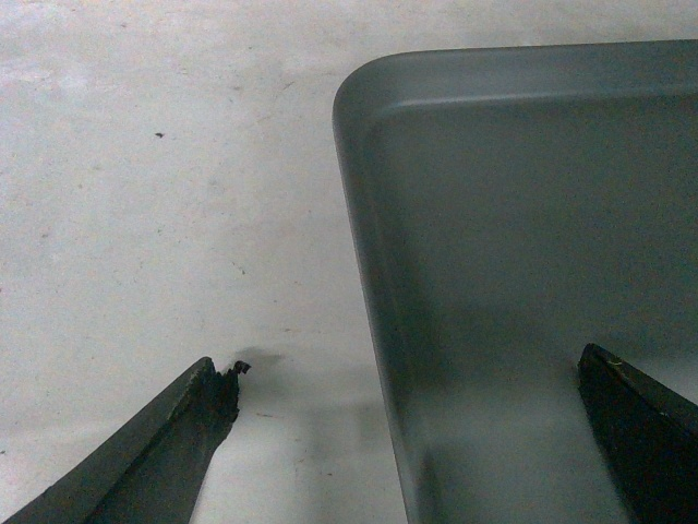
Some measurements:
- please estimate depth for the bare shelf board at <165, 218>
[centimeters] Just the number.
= 12.8
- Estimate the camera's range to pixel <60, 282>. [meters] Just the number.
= 0.113
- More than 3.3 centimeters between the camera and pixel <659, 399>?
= Yes.
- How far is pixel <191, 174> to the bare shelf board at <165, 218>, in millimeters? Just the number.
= 18
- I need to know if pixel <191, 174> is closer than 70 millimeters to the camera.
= No.
